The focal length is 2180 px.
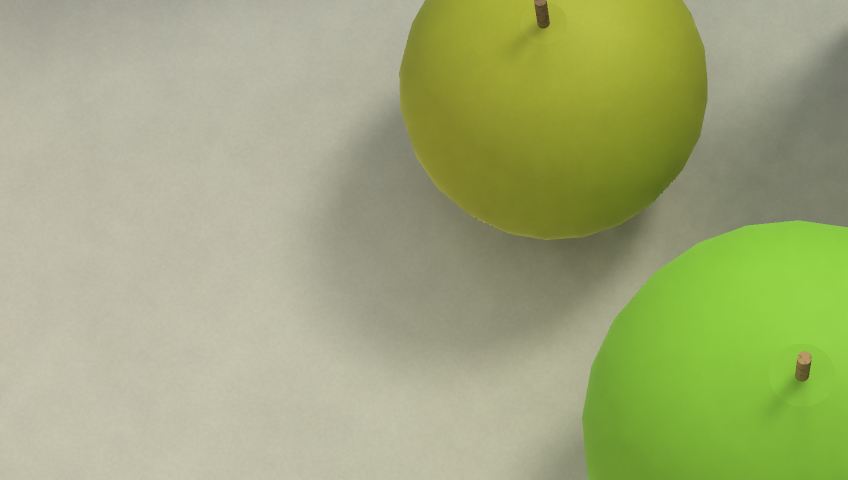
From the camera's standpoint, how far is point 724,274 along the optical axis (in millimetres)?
408

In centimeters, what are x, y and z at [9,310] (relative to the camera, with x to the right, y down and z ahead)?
(-9.5, 1.6, 49.8)

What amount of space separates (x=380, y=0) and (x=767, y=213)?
105 mm

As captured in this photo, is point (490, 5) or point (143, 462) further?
point (143, 462)

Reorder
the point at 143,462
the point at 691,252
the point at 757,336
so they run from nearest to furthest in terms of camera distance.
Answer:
the point at 757,336 < the point at 691,252 < the point at 143,462

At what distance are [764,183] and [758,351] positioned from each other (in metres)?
0.099

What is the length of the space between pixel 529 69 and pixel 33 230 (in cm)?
13.4

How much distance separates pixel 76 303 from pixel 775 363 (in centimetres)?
17.6

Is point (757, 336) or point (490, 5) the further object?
point (490, 5)

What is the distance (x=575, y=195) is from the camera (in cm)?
44.6

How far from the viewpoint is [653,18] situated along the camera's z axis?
17.54 inches

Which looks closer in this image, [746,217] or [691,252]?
[691,252]

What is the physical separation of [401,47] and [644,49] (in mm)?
85

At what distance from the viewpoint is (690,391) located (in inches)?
15.68

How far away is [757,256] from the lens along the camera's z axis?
409 millimetres

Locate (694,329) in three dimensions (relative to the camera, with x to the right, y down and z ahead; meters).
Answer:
(0.050, 0.017, 0.403)

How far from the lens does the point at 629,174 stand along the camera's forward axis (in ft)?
1.465

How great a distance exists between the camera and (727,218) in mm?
486

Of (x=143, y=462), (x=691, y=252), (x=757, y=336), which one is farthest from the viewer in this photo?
(x=143, y=462)

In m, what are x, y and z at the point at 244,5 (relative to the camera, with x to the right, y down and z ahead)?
(-0.043, -0.056, 0.519)

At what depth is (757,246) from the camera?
1.355 ft

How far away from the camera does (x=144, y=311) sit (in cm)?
49.4

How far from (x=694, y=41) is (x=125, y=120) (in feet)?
0.457
